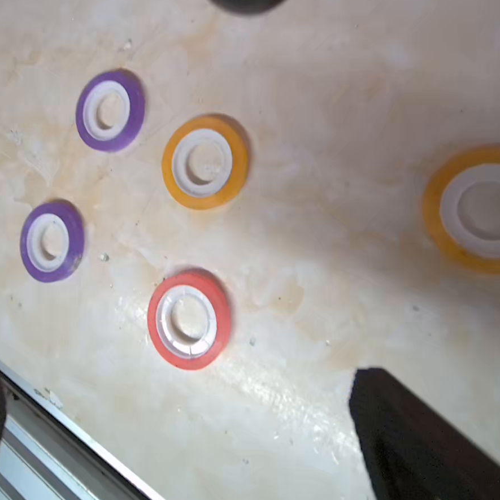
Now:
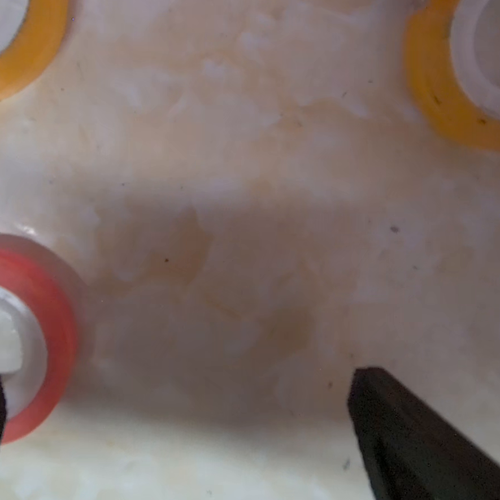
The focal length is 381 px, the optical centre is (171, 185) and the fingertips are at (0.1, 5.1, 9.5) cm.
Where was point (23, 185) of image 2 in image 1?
[216, 248]
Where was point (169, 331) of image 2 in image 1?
[277, 337]
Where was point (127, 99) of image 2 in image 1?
[268, 216]
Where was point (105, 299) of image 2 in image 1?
[247, 311]
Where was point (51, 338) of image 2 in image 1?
[219, 321]
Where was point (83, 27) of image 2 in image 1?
[251, 182]
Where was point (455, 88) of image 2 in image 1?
[444, 232]
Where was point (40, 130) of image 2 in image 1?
[227, 225]
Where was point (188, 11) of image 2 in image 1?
[302, 179]
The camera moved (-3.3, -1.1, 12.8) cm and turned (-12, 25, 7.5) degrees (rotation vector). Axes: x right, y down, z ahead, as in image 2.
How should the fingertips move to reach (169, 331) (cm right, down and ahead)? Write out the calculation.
Match in image 1: (277, 337)
Lens distortion: small, but non-square pixels can throw off triangulation
Depth by eye ≈ 11.7 cm
Right of the camera ≈ -0.1 cm
Down from the camera ≈ 4.2 cm
Offset = (right, down, depth) - fingertips = (-0.1, 4.2, 11.7) - (0.1, 5.1, 9.5) = (-0.2, -0.9, 2.2) cm
Would the fingertips close on that exact spot? no
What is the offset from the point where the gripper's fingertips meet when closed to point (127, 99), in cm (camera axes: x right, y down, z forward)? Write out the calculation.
Match in image 1: (268, 216)
Lens distortion: small, but non-square pixels can throw off triangulation
Depth by eye ≈ 11.0 cm
Right of the camera ≈ -1.3 cm
Down from the camera ≈ -2.3 cm
Offset = (right, down, depth) - fingertips = (-1.3, -2.3, 11.0) - (0.1, 5.1, 9.5) = (-1.4, -7.4, 1.5) cm
Would the fingertips close on that exact spot? no
